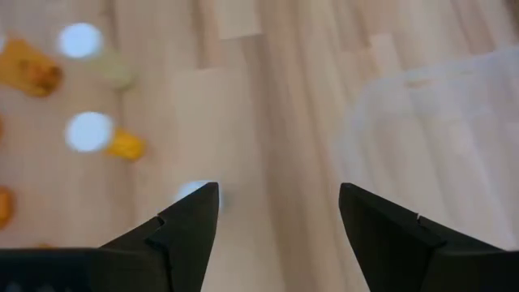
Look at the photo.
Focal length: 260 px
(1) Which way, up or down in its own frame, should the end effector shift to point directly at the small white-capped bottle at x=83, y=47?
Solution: up
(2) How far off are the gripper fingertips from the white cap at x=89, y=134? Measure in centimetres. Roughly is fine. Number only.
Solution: 13
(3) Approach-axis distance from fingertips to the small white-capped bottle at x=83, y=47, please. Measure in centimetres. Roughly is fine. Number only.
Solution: 9
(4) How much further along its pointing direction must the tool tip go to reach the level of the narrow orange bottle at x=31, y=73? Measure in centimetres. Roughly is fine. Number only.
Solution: 13
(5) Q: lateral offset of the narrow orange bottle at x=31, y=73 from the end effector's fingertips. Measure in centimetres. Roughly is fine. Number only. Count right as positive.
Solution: -20
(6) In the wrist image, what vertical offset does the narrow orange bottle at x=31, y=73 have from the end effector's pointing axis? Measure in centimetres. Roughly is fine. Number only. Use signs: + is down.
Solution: -4
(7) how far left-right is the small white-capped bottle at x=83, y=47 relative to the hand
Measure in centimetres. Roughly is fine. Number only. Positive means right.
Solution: -13
